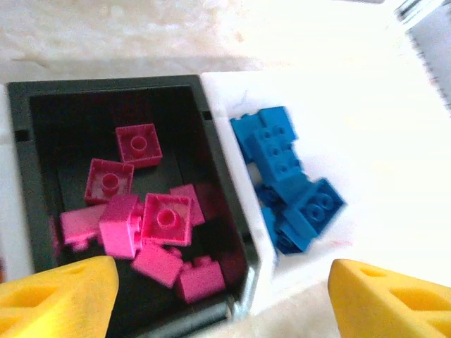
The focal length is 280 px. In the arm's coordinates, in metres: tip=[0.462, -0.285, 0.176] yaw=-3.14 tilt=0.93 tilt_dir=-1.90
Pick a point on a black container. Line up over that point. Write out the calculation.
Black container: pixel (28, 141)
Going straight down, the gripper lands at: (156, 280)
Gap right in the picture ≈ -0.085 m
Gap up in the picture ≈ 0.067 m
Picture right, in the arm's axes = (cos(yaw), sin(yaw)) = (cos(-3.14), sin(-3.14)) = (-1.000, -0.002)
Picture up, in the arm's axes = (-sin(yaw), cos(yaw)) = (0.002, -1.000)
Move = gap right · picture right + gap up · picture up = -0.085 · (-1.000, -0.002) + 0.067 · (0.002, -1.000) = (0.085, -0.067) m
New position = tip + move = (0.462, -0.285) + (0.085, -0.067) = (0.547, -0.352) m
Distance to move = √(0.085² + (-0.067)²) = 0.108 m
Lined up before the move (within 0.02 m)? 0.108 ≥ 0.02, so no
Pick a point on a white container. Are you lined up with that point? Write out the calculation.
White container: pixel (366, 141)
Going straight down, the gripper lands at: (156, 280)
Gap right in the picture ≈ 0.265 m
Gap up in the picture ≈ 0.178 m
Picture right, in the arm's axes = (cos(yaw), sin(yaw)) = (cos(-3.14), sin(-3.14)) = (-1.000, -0.002)
Picture up, in the arm's axes = (-sin(yaw), cos(yaw)) = (0.002, -1.000)
Move = gap right · picture right + gap up · picture up = 0.265 · (-1.000, -0.002) + 0.178 · (0.002, -1.000) = (-0.265, -0.179) m
New position = tip + move = (0.462, -0.285) + (-0.265, -0.179) = (0.197, -0.464) m
Distance to move = √((-0.265)² + (-0.179)²) = 0.320 m
Lined up (within 0.02 m)? 0.320 ≥ 0.02, so no
